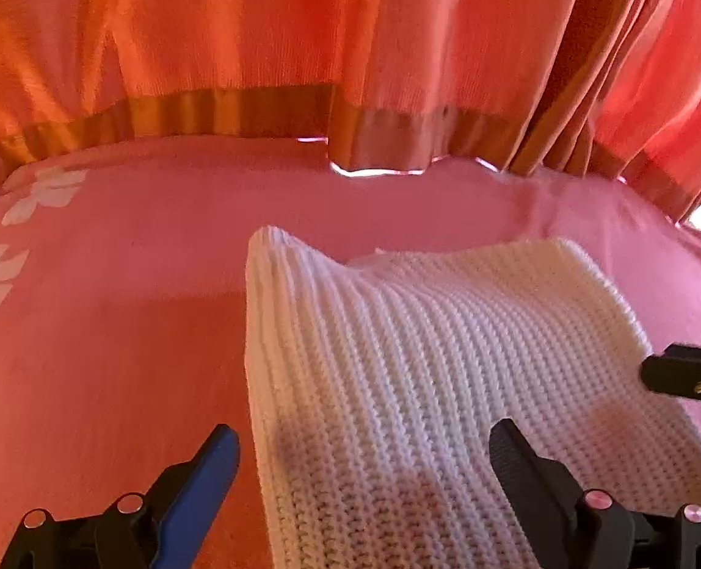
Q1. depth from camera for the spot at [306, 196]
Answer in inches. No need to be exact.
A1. 12 in

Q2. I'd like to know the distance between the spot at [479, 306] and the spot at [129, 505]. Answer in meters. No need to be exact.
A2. 0.16 m

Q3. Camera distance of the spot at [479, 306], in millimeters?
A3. 175 mm

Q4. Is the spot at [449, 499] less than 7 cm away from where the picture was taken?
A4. no

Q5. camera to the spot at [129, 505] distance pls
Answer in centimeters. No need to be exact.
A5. 7 cm

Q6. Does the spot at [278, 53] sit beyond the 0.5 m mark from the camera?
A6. no

